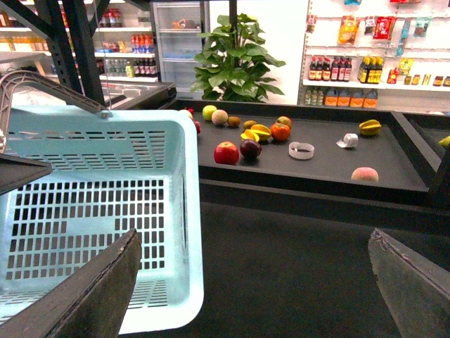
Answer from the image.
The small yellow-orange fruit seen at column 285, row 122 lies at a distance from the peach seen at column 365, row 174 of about 482mm.
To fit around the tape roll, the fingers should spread 99mm.
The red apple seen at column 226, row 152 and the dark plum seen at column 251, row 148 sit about 113mm from each other.
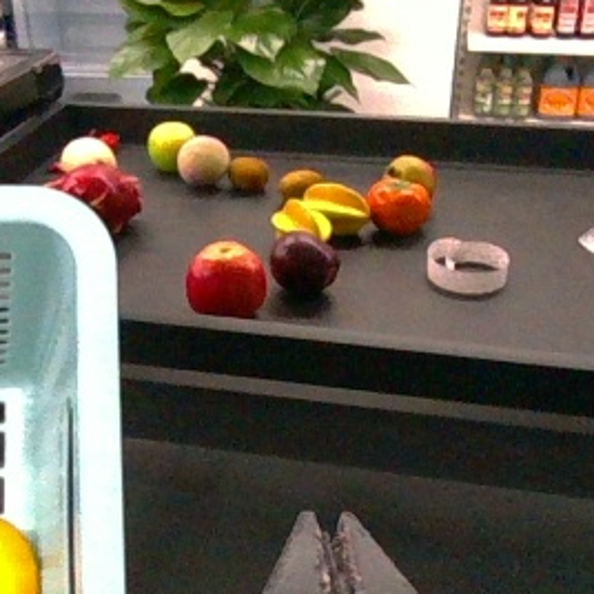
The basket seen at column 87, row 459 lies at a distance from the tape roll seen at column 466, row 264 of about 844mm.
